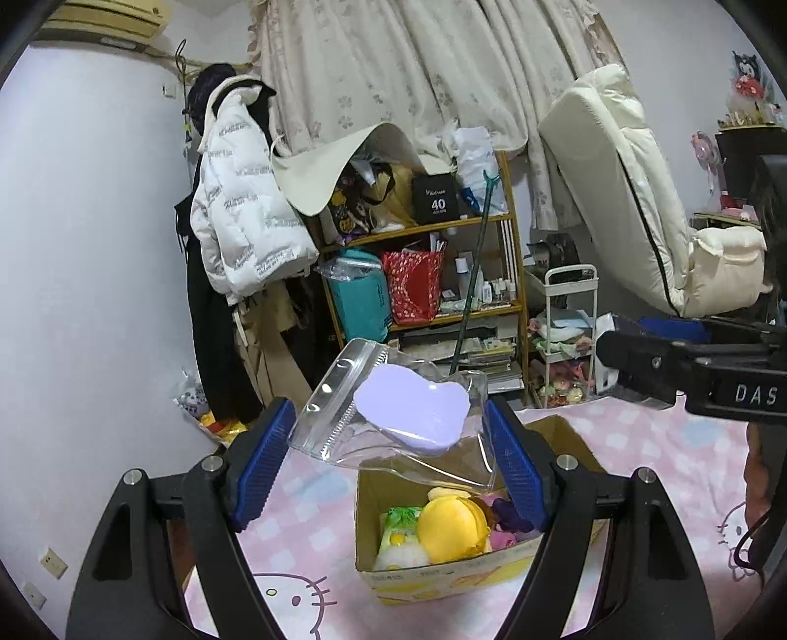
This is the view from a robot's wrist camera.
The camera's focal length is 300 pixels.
<question>With only the camera's flash lighting them and equally reflective surfaces, which should I tell someone will look brighter, the lilac heart-shaped sponge or the yellow round puff? Answer in JSON.</question>
<answer>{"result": "the lilac heart-shaped sponge"}</answer>
<question>Of the statements the lilac heart-shaped sponge is nearer or the yellow round puff is nearer, regarding closeness to the lens, which one holds? Answer in JSON.</question>
<answer>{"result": "the lilac heart-shaped sponge is nearer"}</answer>
